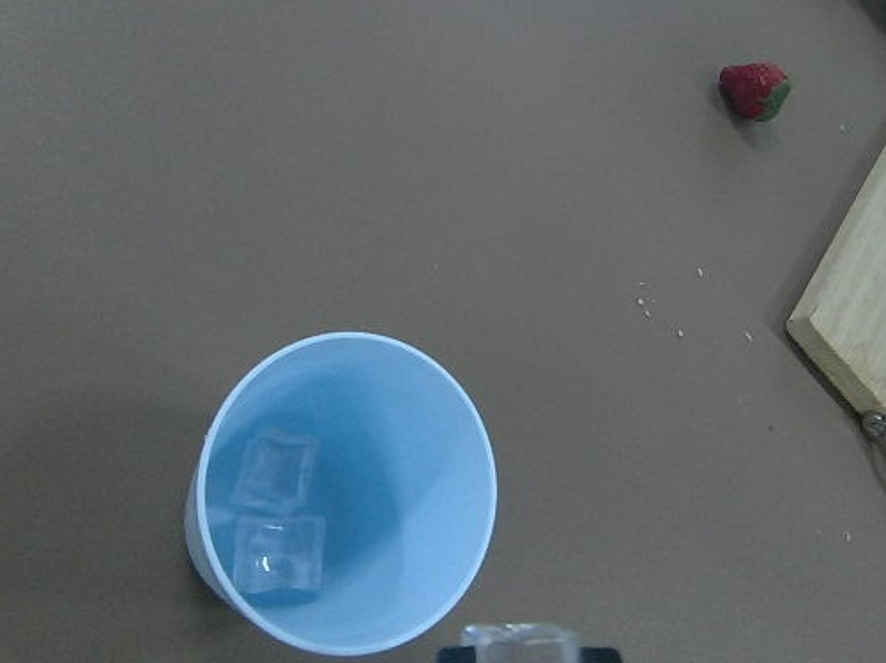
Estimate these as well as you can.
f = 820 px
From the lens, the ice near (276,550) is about 26 centimetres away.
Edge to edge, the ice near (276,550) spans 3 centimetres.
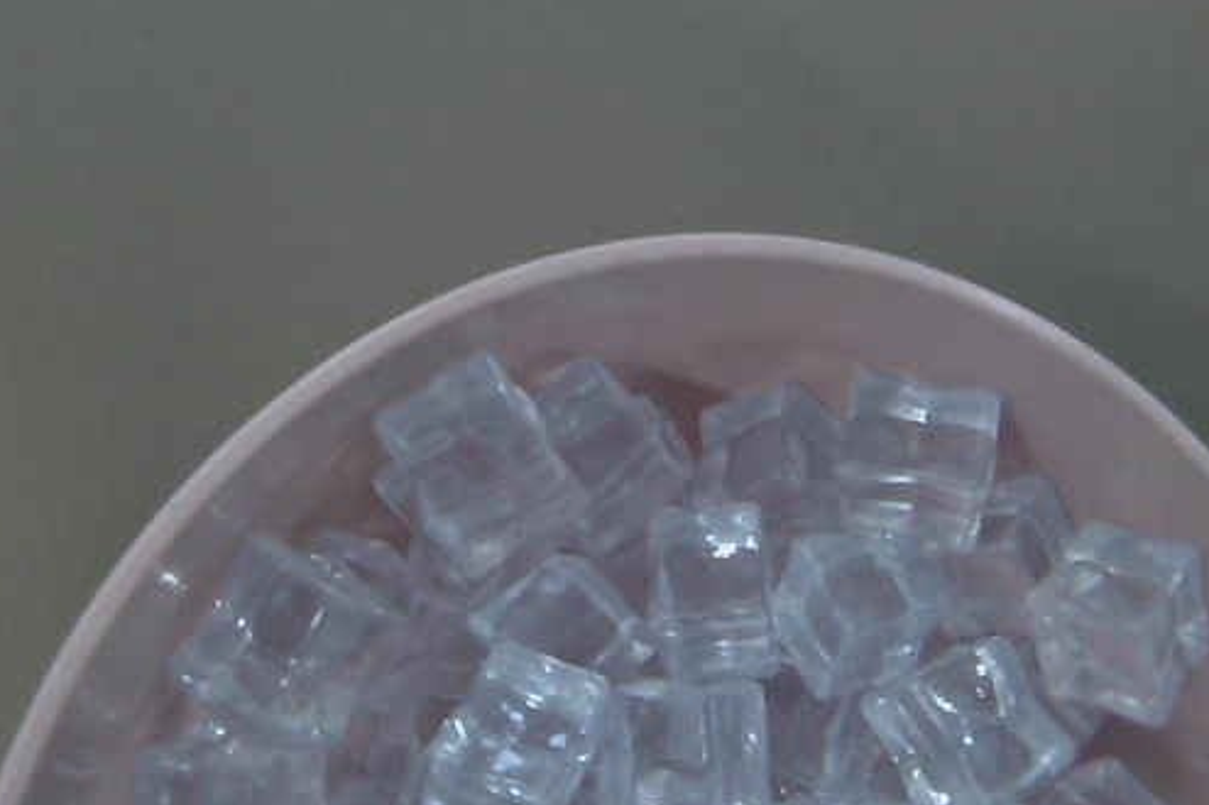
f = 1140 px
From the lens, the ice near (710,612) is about 20 centimetres away.
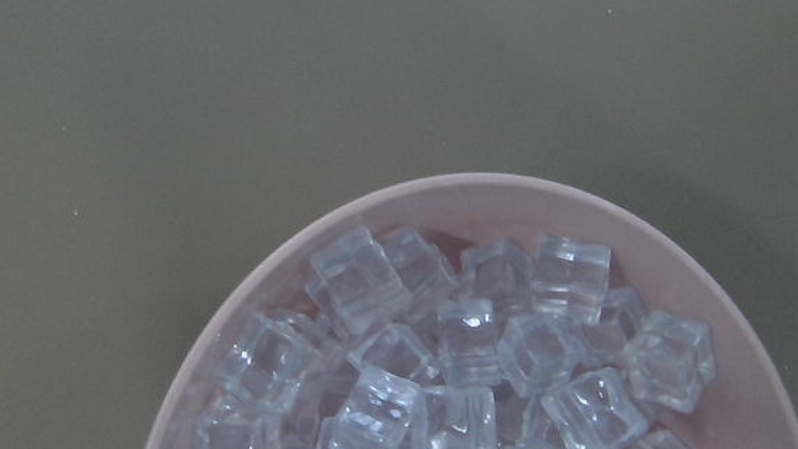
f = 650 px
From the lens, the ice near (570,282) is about 23 centimetres away.
